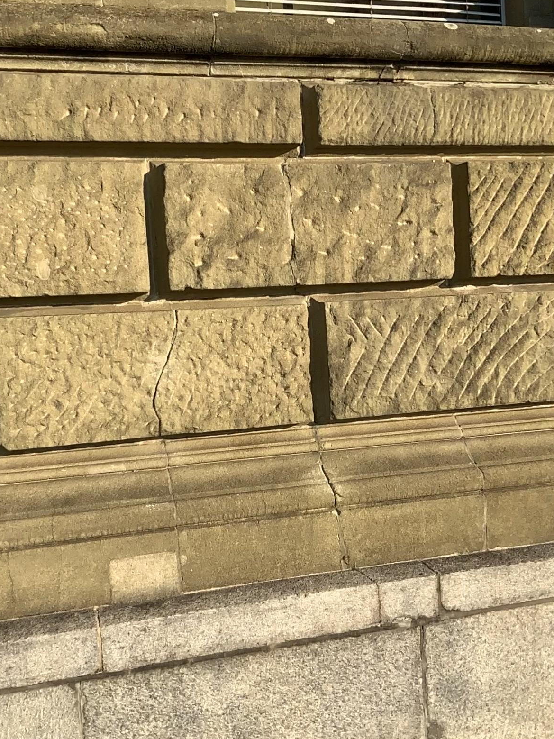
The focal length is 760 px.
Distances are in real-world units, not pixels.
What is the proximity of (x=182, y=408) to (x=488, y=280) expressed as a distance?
128 centimetres

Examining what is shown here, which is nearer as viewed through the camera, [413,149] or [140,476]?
[140,476]

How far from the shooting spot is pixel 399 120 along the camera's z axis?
2827mm

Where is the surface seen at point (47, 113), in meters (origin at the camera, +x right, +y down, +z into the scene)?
(-0.75, -0.84, 2.46)

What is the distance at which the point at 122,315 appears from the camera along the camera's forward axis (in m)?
2.56

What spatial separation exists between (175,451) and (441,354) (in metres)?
1.08

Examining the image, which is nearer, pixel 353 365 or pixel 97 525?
pixel 97 525

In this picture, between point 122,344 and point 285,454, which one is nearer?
point 122,344

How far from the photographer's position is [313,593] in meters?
2.55

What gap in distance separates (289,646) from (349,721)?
1.15ft

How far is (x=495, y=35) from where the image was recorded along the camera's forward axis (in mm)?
2888

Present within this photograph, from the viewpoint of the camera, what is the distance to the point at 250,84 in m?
2.64

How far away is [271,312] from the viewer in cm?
272

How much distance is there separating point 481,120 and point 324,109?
0.64 m

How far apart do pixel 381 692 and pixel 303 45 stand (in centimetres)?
230

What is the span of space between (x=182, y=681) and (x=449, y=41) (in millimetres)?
2465

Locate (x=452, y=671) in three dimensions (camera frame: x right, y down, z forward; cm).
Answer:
(62, 107, 269)

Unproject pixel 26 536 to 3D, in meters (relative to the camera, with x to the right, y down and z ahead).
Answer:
(-0.81, 0.54, 2.42)

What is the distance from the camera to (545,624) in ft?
9.17

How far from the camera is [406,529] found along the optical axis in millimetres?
2783

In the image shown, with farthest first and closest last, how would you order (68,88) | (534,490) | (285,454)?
1. (534,490)
2. (285,454)
3. (68,88)

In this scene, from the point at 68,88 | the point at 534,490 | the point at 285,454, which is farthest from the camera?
the point at 534,490

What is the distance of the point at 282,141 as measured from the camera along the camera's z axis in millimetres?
2691
